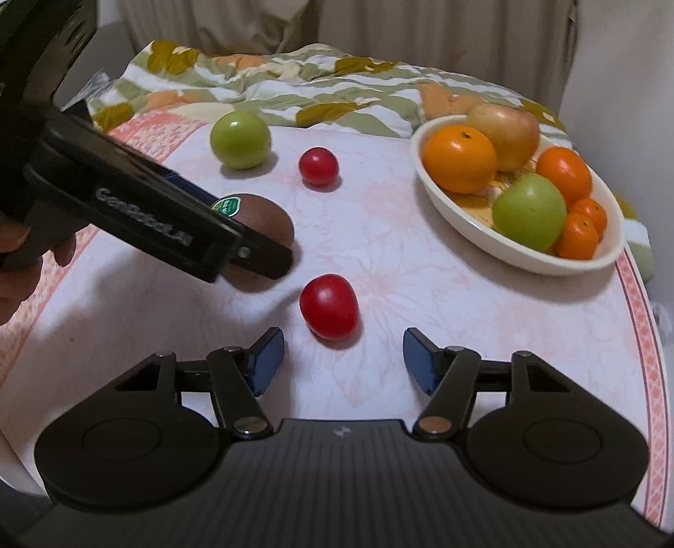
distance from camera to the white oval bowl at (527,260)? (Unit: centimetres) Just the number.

16.8

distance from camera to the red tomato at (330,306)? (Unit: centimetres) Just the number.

15.7

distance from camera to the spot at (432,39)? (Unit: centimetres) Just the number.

104.6

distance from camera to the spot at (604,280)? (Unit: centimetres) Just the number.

18.8

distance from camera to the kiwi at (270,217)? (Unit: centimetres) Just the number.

17.6

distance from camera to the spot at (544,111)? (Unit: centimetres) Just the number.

82.8

